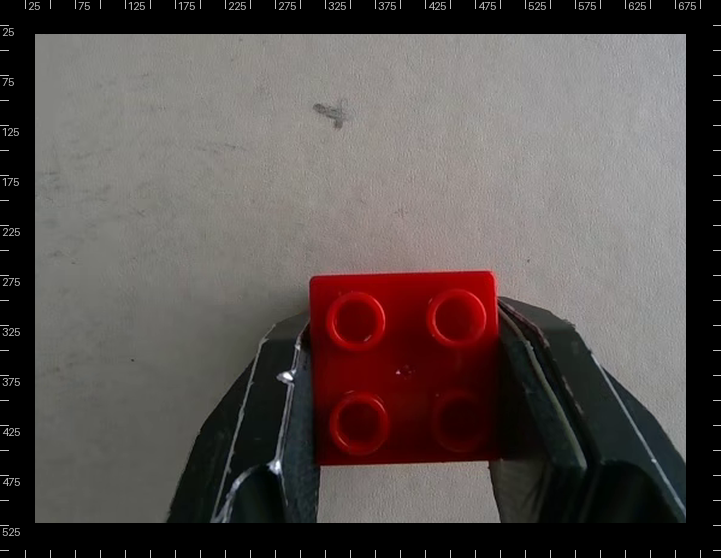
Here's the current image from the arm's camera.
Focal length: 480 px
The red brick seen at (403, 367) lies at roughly 8 cm from the camera.
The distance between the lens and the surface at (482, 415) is 8 cm.
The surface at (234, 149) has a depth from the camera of 11 cm.
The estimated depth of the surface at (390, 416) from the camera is 8 cm.
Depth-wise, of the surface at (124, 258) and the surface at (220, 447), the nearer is the surface at (220, 447).
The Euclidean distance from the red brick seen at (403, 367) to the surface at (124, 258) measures 7 cm.
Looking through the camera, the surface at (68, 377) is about 11 cm away.
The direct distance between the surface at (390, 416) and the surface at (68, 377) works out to 8 cm.
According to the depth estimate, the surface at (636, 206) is 11 cm from the camera.
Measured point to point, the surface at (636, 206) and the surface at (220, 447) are 11 cm apart.
